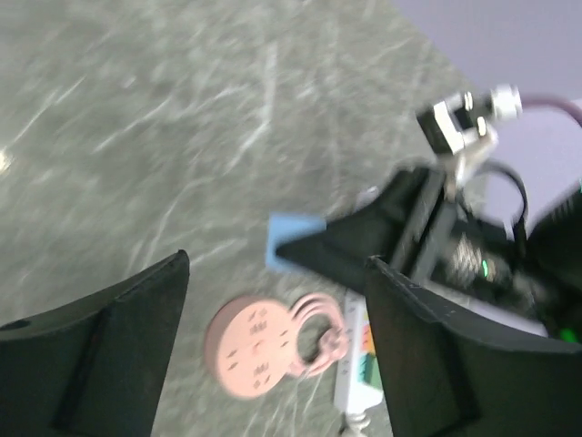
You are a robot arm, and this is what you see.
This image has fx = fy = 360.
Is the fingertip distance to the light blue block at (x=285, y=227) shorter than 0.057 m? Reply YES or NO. NO
